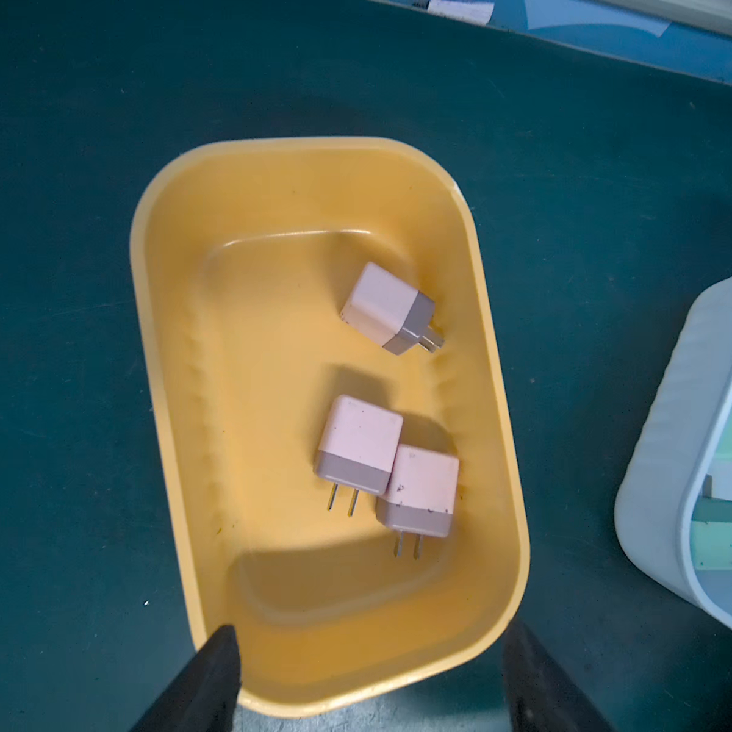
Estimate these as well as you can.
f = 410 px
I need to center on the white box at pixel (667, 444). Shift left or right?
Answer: right
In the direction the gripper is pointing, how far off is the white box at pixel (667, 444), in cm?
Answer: The white box at pixel (667, 444) is 15.7 cm ahead.
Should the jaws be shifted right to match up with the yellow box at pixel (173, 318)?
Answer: no
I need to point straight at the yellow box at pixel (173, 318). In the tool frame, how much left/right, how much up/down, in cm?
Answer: The alignment correction needed for the yellow box at pixel (173, 318) in the gripper's frame is 9.7 cm left and 2.5 cm up.
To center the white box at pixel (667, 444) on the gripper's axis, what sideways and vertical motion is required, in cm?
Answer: The sideways and vertical offset from the gripper's axis to the white box at pixel (667, 444) is 19.1 cm right and 6.3 cm down.
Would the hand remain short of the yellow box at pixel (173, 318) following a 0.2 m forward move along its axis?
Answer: no
